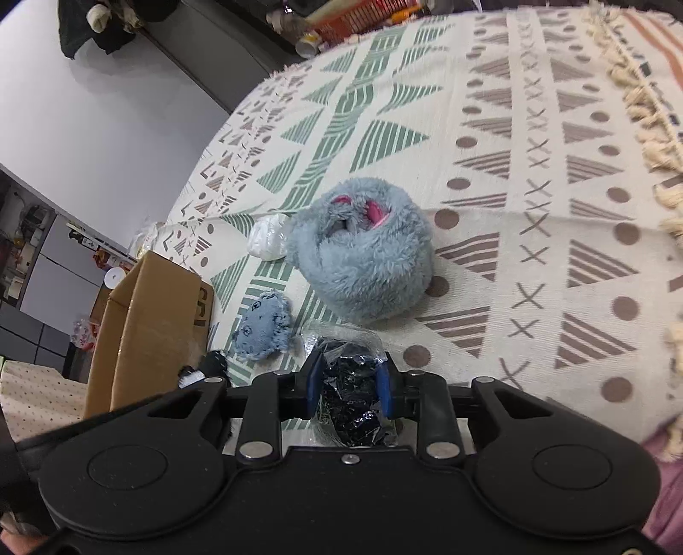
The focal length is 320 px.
### Let me check the distance from the patterned cloth located at (x=496, y=116) to the grey plush toy located at (x=361, y=245).
0.189 m

### What gripper opening do I need for the grey plush toy located at (x=361, y=245)?
0.073 m

### Which is nearer to us in this shot, the cardboard box located at (x=157, y=315) or the grey plush toy located at (x=361, y=245)?
The grey plush toy

